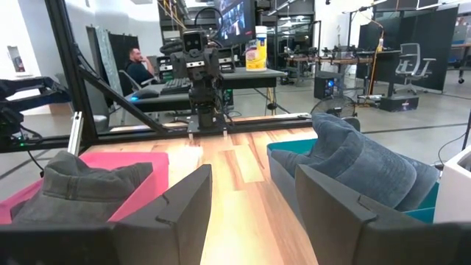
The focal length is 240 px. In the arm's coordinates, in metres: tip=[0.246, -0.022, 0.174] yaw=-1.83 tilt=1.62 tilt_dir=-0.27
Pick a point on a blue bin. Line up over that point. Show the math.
Blue bin: pixel (299, 146)
Where the gripper would land: below the image
Error right in the image ≈ 0.121 m
Error up in the image ≈ 0.358 m
Image right, in the arm's axes = (cos(yaw), sin(yaw)) = (cos(-1.83), sin(-1.83)) = (-0.256, -0.967)
Image up, in the arm's axes = (-sin(yaw), cos(yaw)) = (0.967, -0.256)
Move = error right * image right + error up * image up = 0.121 * (-0.256, -0.967) + 0.358 * (0.967, -0.256) = (0.315, -0.209) m
Goal = tip + move = (0.246, -0.022) + (0.315, -0.209) = (0.561, -0.231) m
Distance to move = sqrt(0.315^2 + (-0.209)^2) = 0.378 m
Lined up before moving (within 0.02 m)? 0.378 >= 0.02, so no
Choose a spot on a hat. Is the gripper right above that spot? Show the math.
Hat: pixel (84, 192)
Where the gripper would land: below the image
Error right in the image ≈ -0.211 m
Error up in the image ≈ 0.175 m
Image right, in the arm's axes = (cos(yaw), sin(yaw)) = (cos(-1.83), sin(-1.83)) = (-0.256, -0.967)
Image up, in the arm's axes = (-sin(yaw), cos(yaw)) = (0.967, -0.256)
Move = error right * image right + error up * image up = -0.211 * (-0.256, -0.967) + 0.175 * (0.967, -0.256) = (0.223, 0.159) m
Goal = tip + move = (0.246, -0.022) + (0.223, 0.159) = (0.469, 0.137) m
Distance to move = sqrt(0.223^2 + 0.159^2) = 0.274 m
Lined up (within 0.02 m)? 0.274 >= 0.02, so no
